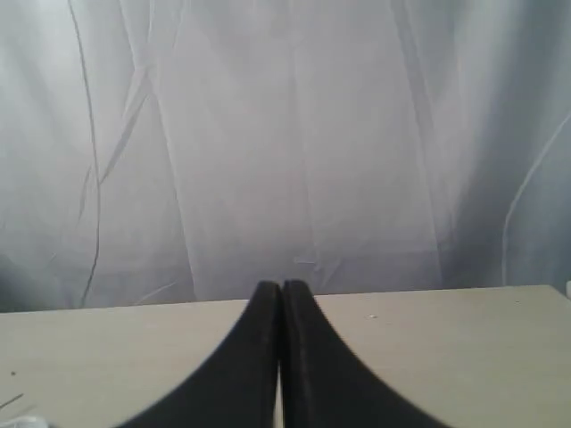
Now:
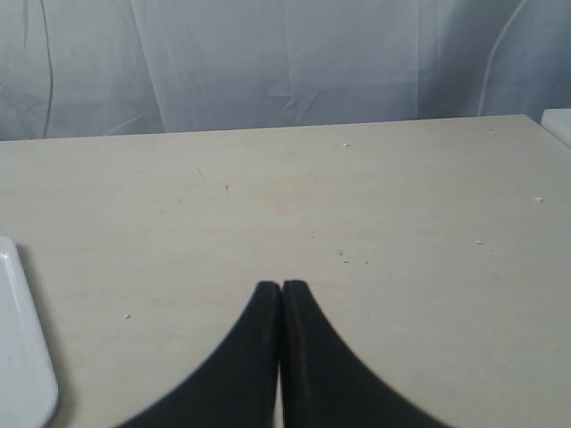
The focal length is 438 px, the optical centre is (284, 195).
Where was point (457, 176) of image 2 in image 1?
[487, 354]
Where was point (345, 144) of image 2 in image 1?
[371, 316]
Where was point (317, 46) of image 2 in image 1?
[339, 220]
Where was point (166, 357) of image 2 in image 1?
out of view
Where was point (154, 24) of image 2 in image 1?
[194, 203]
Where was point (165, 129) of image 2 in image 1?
[195, 296]
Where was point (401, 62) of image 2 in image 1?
[419, 233]
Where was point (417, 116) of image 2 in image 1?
[441, 285]
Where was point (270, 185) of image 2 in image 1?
hidden
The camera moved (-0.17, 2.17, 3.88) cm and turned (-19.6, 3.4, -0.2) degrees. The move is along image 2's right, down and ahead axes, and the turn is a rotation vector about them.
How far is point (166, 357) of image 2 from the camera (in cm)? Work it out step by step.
In image 1: out of view, so can't triangulate
Depth ≈ 33.0 cm
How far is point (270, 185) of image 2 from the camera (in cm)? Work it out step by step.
In image 1: hidden, so can't triangulate
Depth ≈ 53.6 cm
